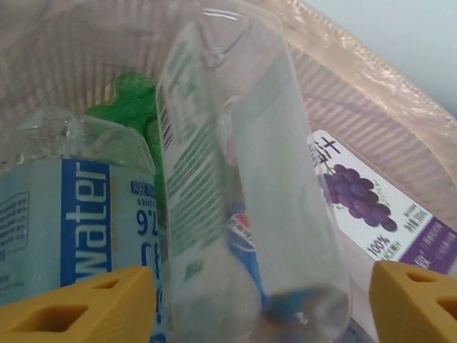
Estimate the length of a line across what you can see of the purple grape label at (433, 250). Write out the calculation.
Real size ≈ 2.0 cm
Edge pixels: (416, 238), (452, 264)
Size in pixels = √((452 − 416)² + (264 − 238)²) = 44 px
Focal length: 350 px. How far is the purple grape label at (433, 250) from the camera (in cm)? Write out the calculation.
Distance from the camera = focal length × real size / size in pixels = 350 × 2.0 / 44 = 15.9 cm
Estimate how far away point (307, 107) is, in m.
0.21
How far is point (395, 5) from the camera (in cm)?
53.3
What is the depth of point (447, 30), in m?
0.57
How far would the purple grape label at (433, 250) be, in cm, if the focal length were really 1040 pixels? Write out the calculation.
Distance from the camera = focal length × real size / size in pixels = 1040 × 2.0 / 44 = 47.3 cm
